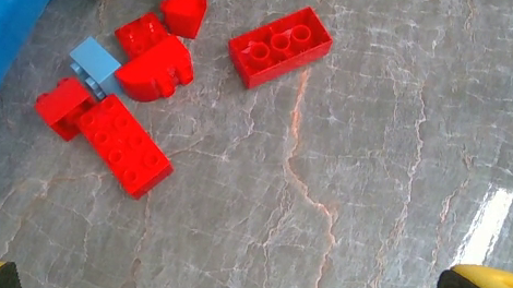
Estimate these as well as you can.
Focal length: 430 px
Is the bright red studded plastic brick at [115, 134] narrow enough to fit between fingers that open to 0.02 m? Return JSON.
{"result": false}
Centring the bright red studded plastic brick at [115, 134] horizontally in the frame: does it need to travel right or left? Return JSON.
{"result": "right"}
